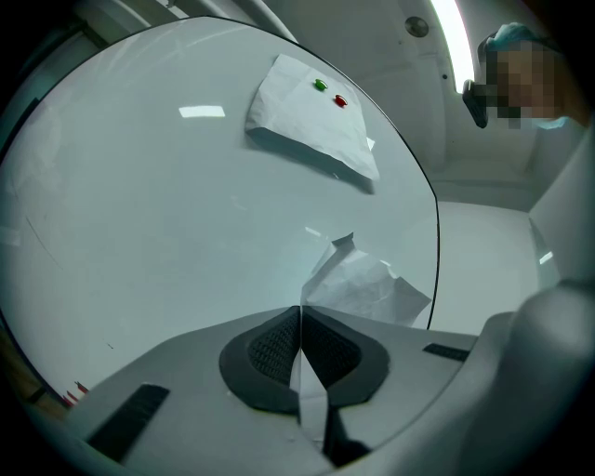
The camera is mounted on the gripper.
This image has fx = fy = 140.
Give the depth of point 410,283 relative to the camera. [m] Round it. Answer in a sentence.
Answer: Looking through the camera, point 410,283 is about 0.24 metres away.
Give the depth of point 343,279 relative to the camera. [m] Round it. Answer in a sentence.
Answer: Looking through the camera, point 343,279 is about 0.13 metres away.
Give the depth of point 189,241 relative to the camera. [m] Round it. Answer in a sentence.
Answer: Looking through the camera, point 189,241 is about 0.09 metres away.
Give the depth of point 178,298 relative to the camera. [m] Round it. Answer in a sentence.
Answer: Looking through the camera, point 178,298 is about 0.08 metres away.
